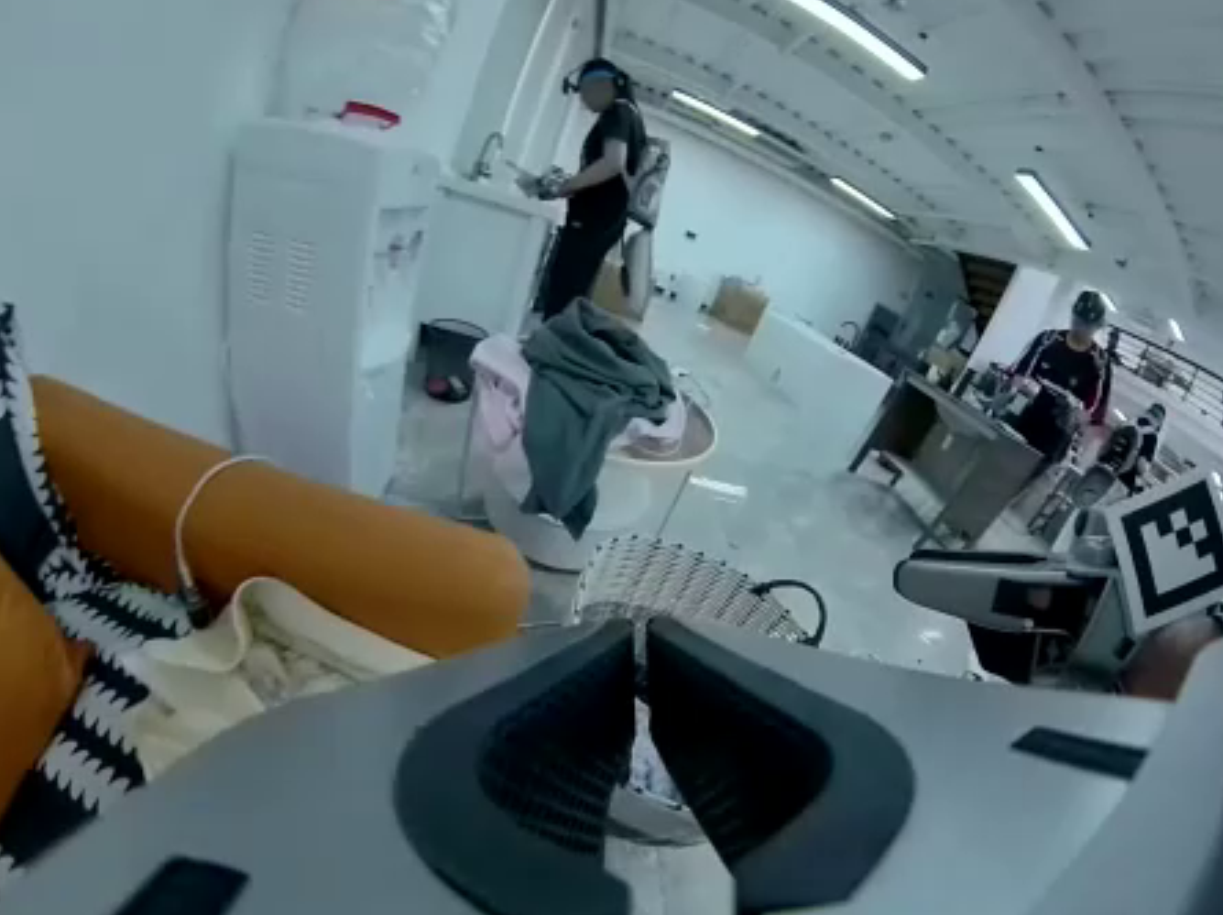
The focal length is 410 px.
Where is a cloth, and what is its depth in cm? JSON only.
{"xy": [597, 375], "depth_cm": 75.7}
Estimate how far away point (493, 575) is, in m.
0.335
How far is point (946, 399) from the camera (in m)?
1.964
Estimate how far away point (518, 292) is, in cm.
162.4
